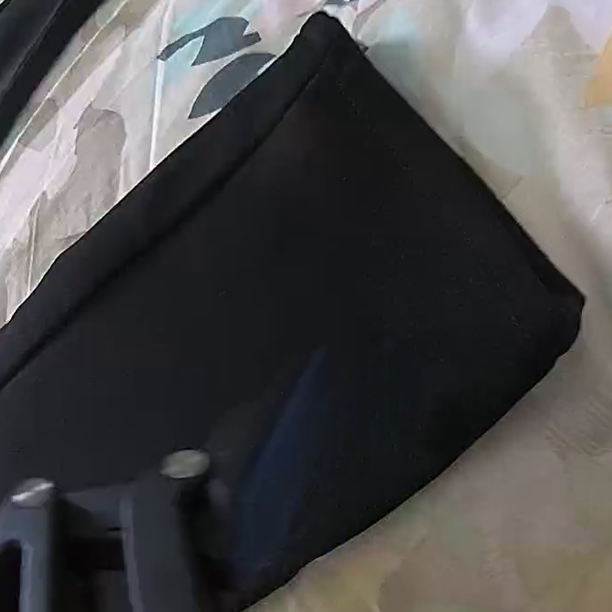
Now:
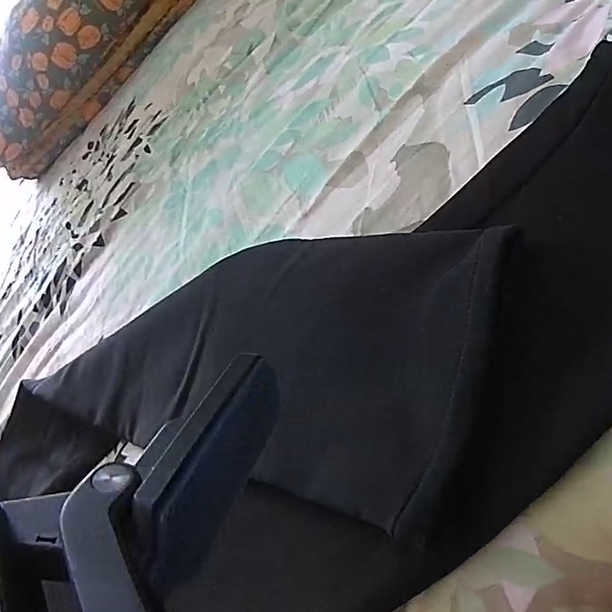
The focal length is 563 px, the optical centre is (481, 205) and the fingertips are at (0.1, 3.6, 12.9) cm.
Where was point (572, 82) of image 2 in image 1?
[277, 58]
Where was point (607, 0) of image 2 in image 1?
out of view
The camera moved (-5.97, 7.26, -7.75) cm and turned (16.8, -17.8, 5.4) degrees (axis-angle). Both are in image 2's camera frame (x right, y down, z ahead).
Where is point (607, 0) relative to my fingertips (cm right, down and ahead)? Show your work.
Same point in image 1: out of view, so can't triangulate
Depth by eye ≈ 30.9 cm
Right of the camera ≈ 7.4 cm
Down from the camera ≈ -12.1 cm
From the fingertips = (right, down, depth) - fingertips = (7.4, -12.1, 30.9) - (0.1, 3.6, 12.9) = (7.3, -15.7, 18.0) cm
Would the fingertips close on that exact spot? no
